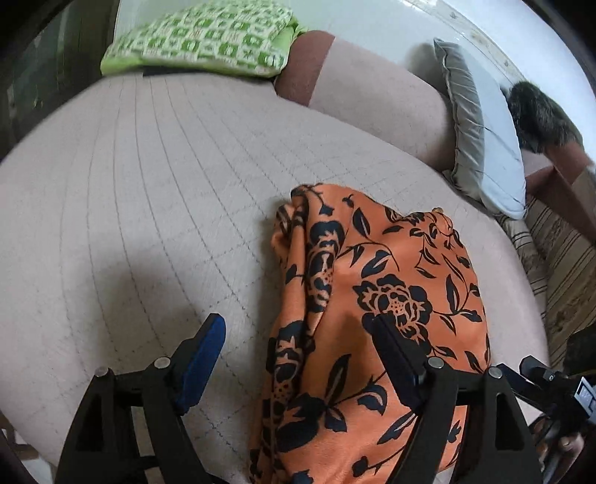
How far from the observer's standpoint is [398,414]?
3.54 inches

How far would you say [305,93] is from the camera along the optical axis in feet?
1.604

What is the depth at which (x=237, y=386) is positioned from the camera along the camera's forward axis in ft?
0.408

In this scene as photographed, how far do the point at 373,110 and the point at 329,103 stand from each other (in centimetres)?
11.9

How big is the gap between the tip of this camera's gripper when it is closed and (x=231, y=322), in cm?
4.9

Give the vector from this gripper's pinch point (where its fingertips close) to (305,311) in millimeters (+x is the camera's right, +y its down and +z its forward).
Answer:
(6, -1, 1)

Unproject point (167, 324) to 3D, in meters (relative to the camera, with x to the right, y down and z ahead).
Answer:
(-0.085, 0.046, 0.130)

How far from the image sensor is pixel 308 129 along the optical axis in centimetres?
37.2

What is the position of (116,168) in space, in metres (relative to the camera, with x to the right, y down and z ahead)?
(-0.199, -0.094, 0.185)

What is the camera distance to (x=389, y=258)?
0.165 metres

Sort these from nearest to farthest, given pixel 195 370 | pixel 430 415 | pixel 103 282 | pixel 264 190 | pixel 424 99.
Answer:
pixel 430 415
pixel 195 370
pixel 103 282
pixel 264 190
pixel 424 99

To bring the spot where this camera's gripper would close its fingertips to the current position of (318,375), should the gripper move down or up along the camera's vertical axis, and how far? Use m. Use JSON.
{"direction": "down", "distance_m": 0.028}

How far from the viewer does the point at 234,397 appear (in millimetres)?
119

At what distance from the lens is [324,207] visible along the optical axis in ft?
0.562

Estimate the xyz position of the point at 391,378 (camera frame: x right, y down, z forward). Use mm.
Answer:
(40, 52, 80)

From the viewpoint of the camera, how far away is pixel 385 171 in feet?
1.243

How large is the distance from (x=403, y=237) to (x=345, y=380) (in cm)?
13.2

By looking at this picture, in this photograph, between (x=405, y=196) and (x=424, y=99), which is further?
(x=424, y=99)

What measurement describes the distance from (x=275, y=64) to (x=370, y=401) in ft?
2.029

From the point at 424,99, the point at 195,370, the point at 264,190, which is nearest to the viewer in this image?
the point at 195,370

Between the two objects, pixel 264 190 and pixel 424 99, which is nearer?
pixel 264 190

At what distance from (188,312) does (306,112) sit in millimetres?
457

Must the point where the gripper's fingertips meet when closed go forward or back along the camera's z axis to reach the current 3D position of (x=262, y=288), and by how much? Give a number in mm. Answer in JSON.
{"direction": "forward", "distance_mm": 40}

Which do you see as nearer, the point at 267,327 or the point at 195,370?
the point at 195,370

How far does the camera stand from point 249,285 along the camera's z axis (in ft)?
0.554

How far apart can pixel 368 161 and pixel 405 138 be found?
0.897 ft

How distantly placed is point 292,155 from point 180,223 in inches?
7.43
